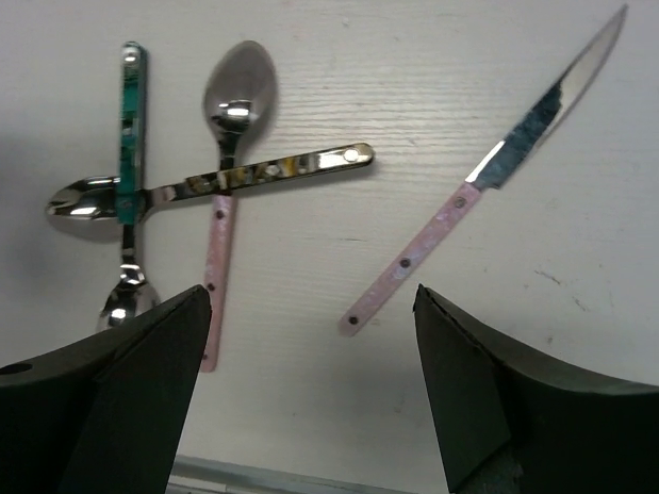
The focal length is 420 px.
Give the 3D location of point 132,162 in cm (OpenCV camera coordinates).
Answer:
(-12.5, -5.4, 26.3)

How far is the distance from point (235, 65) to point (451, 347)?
0.721 ft

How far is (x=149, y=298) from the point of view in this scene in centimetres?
27.2

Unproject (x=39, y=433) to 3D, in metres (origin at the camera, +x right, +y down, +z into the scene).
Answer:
(-0.043, 0.028, 0.061)

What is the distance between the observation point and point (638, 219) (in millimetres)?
226

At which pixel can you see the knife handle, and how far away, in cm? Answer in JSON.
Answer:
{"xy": [414, 256], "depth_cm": 24.4}

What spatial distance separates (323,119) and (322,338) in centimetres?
13.4

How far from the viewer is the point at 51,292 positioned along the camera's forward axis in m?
0.292

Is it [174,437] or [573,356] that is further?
[573,356]

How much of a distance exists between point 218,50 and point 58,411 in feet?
0.812

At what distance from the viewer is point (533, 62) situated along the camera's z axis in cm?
23.0

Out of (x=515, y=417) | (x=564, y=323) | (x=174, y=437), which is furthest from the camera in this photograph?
(x=564, y=323)

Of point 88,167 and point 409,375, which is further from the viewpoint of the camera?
point 88,167

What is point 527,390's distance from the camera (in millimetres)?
66

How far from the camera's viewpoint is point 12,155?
0.953 ft

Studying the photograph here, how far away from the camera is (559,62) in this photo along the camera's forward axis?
22.8 centimetres

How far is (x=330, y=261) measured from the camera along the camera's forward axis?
256 mm

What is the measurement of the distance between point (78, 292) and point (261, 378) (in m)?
0.143
